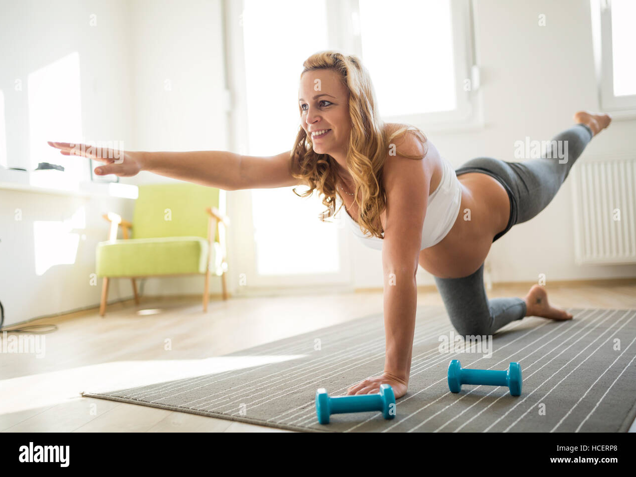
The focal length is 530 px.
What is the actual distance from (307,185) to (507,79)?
8.63 ft

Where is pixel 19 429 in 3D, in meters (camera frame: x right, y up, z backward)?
(-0.63, -0.40, -1.12)

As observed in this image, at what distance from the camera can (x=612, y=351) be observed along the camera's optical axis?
1553 millimetres

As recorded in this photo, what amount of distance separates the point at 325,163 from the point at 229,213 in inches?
106

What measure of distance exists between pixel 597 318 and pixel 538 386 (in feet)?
3.60

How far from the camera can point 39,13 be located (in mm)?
3186

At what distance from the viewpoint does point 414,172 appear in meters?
1.21

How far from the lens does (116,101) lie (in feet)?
12.9

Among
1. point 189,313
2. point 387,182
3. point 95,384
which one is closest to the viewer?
point 387,182

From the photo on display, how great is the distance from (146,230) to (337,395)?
9.26ft

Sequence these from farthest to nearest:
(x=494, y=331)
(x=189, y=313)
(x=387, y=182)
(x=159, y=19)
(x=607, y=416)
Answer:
(x=159, y=19) > (x=189, y=313) > (x=494, y=331) > (x=387, y=182) > (x=607, y=416)

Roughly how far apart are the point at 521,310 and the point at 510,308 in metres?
0.09

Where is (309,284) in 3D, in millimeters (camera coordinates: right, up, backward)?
(-66, -339, -3908)

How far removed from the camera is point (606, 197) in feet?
10.9

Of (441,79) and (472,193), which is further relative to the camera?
(441,79)

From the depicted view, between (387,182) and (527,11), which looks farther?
(527,11)

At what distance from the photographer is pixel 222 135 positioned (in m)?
3.94

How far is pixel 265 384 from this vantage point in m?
1.39

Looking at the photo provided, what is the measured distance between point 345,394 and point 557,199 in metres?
2.77

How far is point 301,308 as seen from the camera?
318 centimetres

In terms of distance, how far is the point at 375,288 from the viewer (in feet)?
12.4
